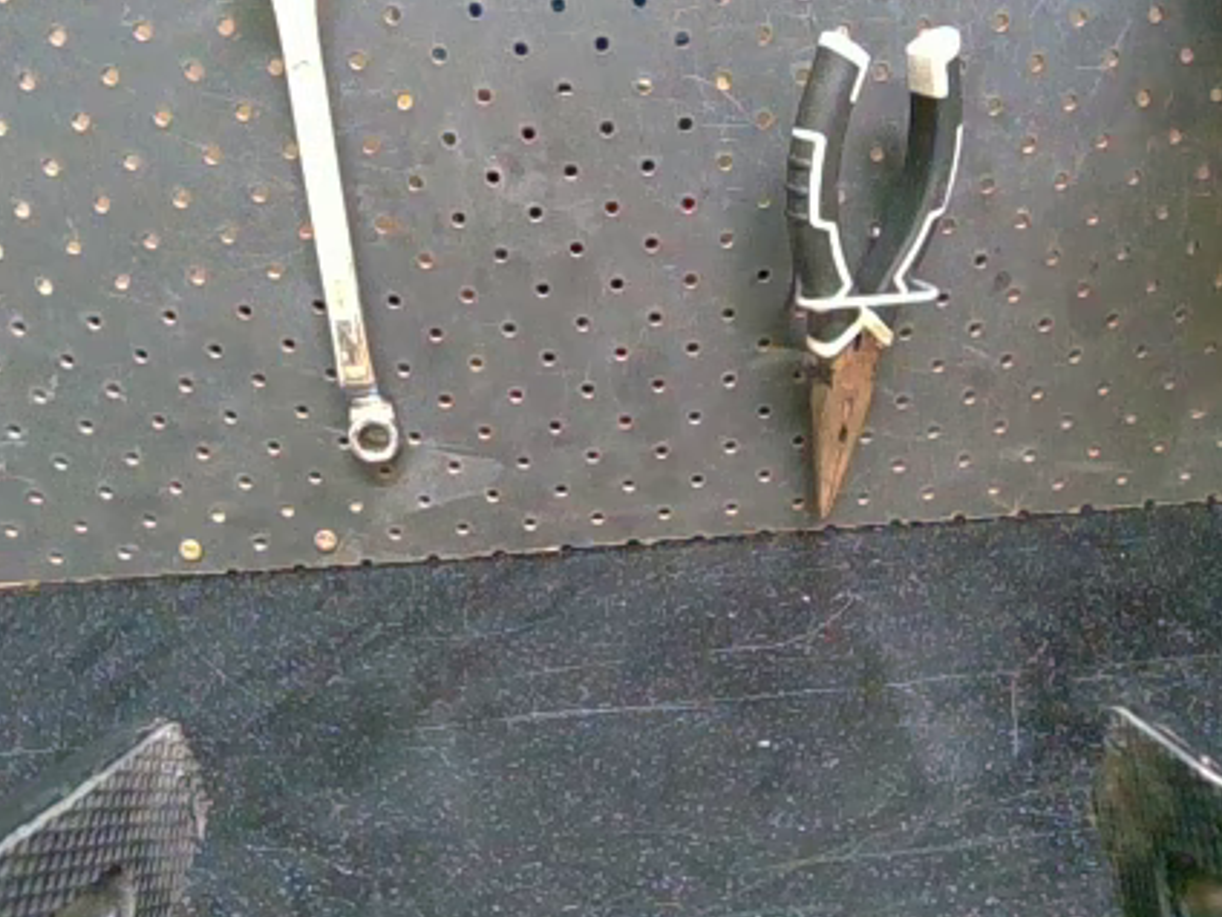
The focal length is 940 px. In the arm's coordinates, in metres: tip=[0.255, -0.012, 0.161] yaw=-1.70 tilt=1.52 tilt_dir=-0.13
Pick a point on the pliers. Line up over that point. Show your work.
Pliers: pixel (848, 295)
Going straight down, the gripper lands: below the image
Offset right in the image: about 0.059 m
Offset up in the image: about 0.227 m
Image right, in the arm's axes = (cos(yaw), sin(yaw)) = (cos(-1.70), sin(-1.70)) = (-0.129, -0.992)
Image up, in the arm's axes = (-sin(yaw), cos(yaw)) = (0.992, -0.129)
Move = offset right * image right + offset up * image up = 0.059 * (-0.129, -0.992) + 0.227 * (0.992, -0.129) = (0.218, -0.088) m
Target = tip + move = (0.255, -0.012) + (0.218, -0.088) = (0.473, -0.100) m
Length of the move = sqrt(0.218^2 + (-0.088)^2) = 0.235 m
Lined up already (within 0.02 m)? 0.235 >= 0.02, so no
